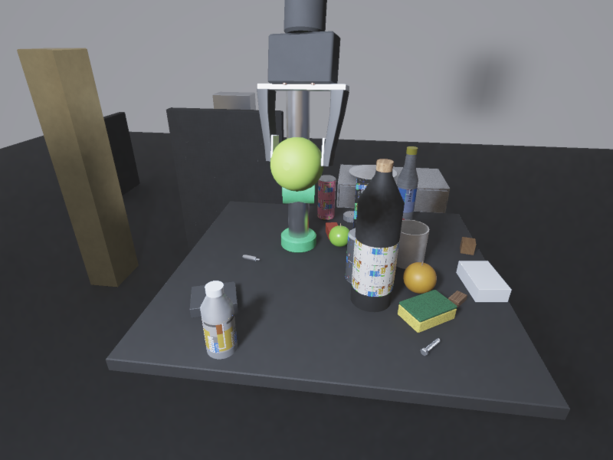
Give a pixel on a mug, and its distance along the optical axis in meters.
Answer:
(411, 243), 0.890 meters

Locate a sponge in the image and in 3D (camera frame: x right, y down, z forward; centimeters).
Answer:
(427,310), at (23.8, 15.9, 73.4)

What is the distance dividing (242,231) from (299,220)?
0.710ft

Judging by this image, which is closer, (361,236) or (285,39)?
(285,39)

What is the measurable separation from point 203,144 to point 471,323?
1.588 meters

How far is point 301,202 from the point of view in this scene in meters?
0.943

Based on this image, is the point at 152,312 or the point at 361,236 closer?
the point at 361,236

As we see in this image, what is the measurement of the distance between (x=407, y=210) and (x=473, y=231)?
1808mm

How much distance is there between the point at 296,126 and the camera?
85.9 centimetres

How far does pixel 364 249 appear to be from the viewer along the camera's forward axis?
2.369 feet

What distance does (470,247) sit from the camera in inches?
38.58

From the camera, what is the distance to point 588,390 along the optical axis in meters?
1.479

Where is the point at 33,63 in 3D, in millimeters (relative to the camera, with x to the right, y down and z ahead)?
(-1142, -697, 1555)

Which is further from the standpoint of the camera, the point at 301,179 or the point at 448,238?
the point at 448,238

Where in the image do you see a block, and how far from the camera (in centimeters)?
(457, 298), 79.7 centimeters

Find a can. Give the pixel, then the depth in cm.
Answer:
[326, 197], 112.7 cm

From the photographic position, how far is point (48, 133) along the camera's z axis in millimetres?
1693

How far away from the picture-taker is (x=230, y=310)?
633mm

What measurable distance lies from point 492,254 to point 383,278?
1.974 m

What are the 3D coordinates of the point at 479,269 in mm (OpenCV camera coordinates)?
(401, 91, 862)

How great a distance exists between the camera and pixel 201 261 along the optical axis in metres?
0.952
